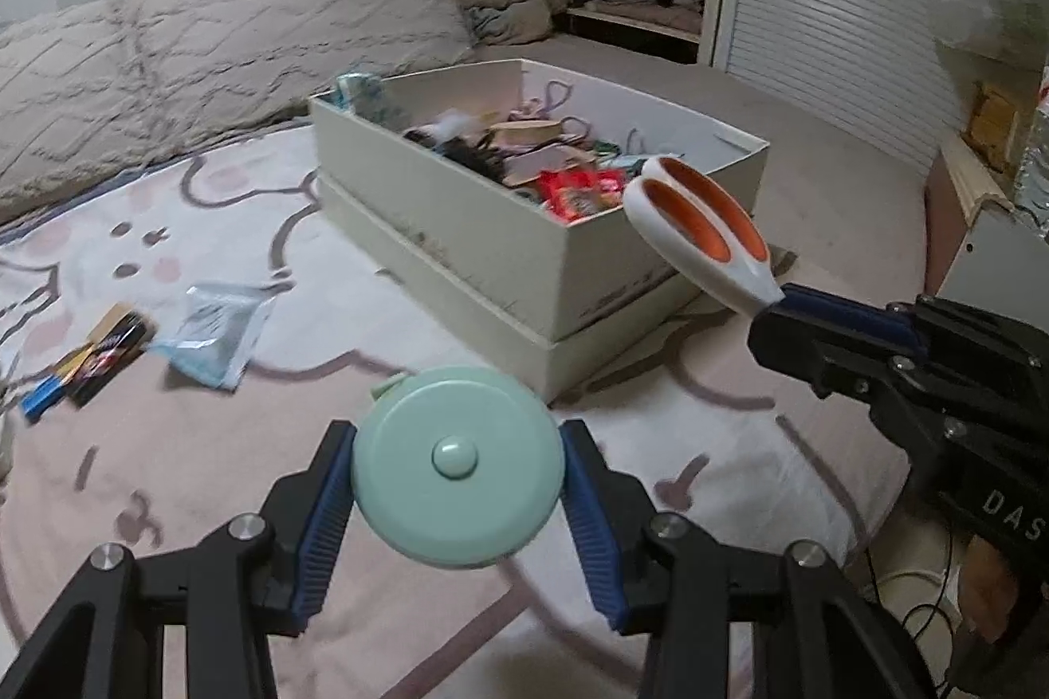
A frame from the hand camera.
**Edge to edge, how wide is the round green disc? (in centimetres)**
4.7

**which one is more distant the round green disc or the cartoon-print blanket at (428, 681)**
cartoon-print blanket

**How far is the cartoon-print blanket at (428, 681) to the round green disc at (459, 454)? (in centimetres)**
12.7

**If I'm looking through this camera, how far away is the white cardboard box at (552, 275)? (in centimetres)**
22.6

